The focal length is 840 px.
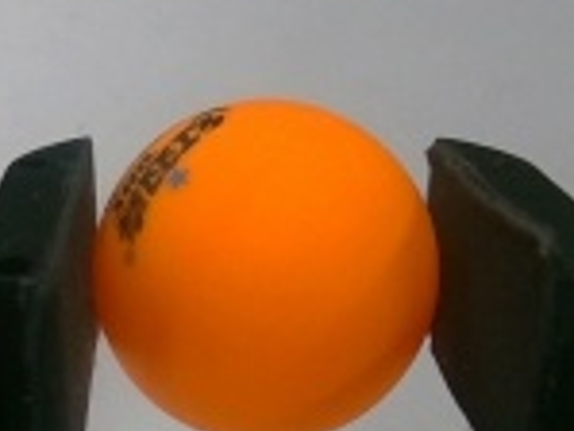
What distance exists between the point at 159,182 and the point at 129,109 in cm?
22.3

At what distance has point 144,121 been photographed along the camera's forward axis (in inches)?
12.47

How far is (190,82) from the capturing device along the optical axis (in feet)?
1.102

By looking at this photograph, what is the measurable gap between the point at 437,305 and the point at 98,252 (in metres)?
0.046

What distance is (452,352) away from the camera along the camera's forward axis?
10.8cm

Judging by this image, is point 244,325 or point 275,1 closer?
point 244,325

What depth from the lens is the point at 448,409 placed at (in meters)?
0.257

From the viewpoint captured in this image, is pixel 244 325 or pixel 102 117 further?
pixel 102 117

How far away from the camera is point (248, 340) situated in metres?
0.098

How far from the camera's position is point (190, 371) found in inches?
3.98

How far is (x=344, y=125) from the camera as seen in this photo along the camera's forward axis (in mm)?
112

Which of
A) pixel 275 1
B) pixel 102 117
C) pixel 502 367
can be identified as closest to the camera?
pixel 502 367

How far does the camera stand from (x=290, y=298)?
9.8 centimetres

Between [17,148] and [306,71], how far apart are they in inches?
4.89

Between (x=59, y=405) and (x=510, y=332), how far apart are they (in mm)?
49

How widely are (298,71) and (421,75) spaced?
0.175 feet

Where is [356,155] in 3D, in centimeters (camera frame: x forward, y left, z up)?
(10.8, -0.8, 0.7)

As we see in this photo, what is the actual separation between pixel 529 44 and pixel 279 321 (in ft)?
1.071

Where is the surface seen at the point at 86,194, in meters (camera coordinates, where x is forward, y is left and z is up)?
(0.108, 0.026, 0.003)

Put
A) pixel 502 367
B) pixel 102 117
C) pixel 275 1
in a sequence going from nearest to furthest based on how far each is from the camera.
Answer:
pixel 502 367 → pixel 102 117 → pixel 275 1

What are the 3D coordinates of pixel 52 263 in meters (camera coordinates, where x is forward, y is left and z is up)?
(0.083, 0.024, -0.005)

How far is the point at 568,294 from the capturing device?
0.275 feet

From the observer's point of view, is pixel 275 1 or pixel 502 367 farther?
pixel 275 1
